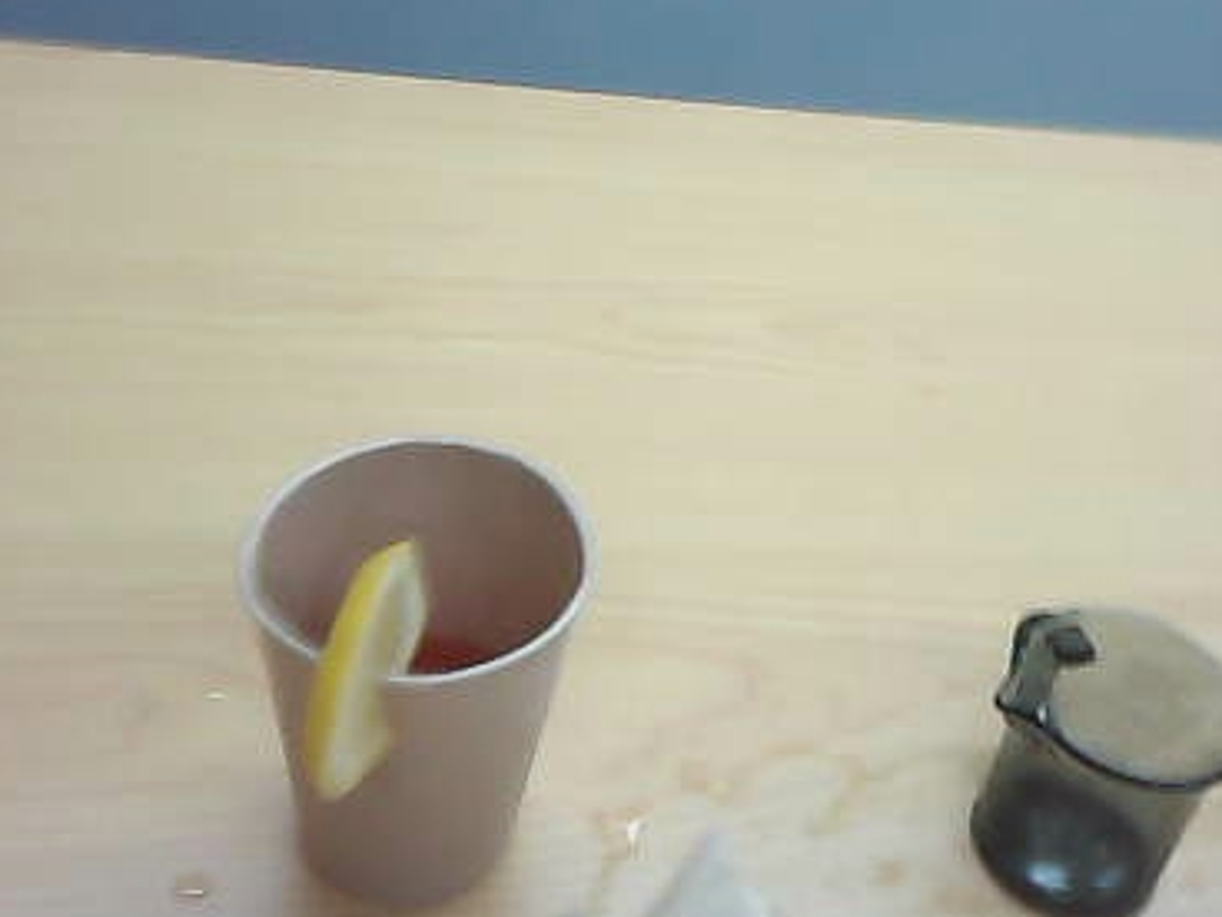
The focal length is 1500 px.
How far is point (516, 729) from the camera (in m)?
0.329
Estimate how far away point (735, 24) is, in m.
1.795
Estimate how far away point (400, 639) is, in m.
0.300
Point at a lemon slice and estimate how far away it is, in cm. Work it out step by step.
Position in the image: (360, 669)
Edge pixels: (321, 799), (401, 542)
Span in pixels = sqrt((401 - 321)^2 + (799 - 542)^2) = 269 px
Actual span ≈ 4.9 cm
Distance = focal length * actual span / span in pixels = 1500 * 4.9 / 269 = 27.3 cm
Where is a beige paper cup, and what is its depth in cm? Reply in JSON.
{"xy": [423, 709], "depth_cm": 30.6}
